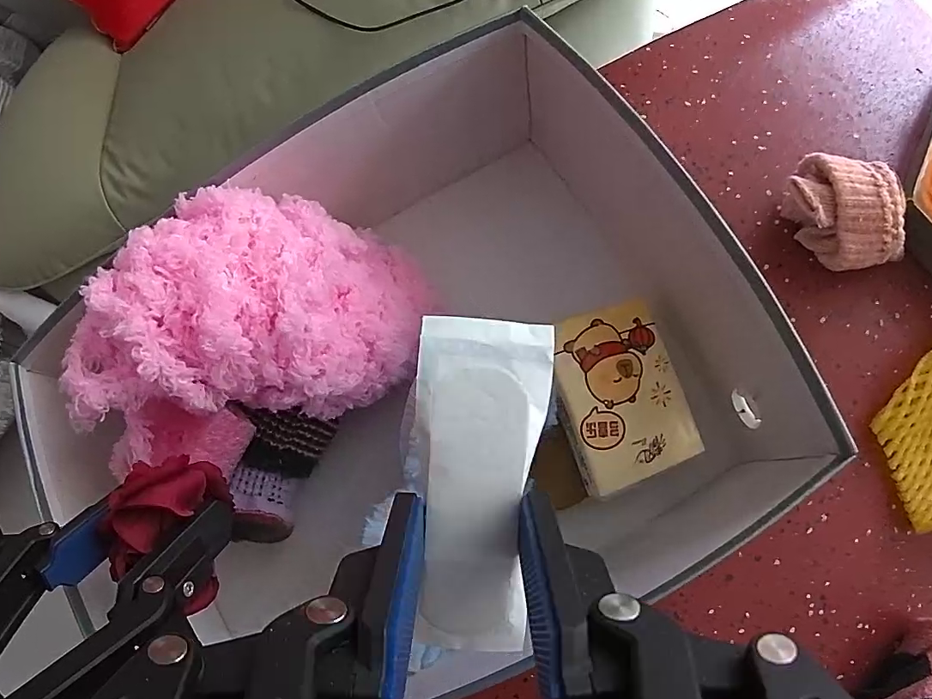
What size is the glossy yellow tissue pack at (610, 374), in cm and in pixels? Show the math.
True size ≈ 7.4 cm
Edge pixels: (587, 313), (649, 478)
Apparent size = √((649 - 587)² + (478 - 313)²) = 176 px
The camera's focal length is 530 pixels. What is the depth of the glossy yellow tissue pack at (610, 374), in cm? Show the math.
Distance from the camera = focal length × true size / apparent size = 530 × 7.4 / 176 = 22.3 cm
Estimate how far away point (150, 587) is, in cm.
11.8
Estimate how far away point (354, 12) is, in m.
0.432
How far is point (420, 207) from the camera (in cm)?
27.1
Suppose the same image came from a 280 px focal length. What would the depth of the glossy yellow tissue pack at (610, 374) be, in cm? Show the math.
Distance from the camera = focal length × true size / apparent size = 280 × 7.4 / 176 = 11.8 cm
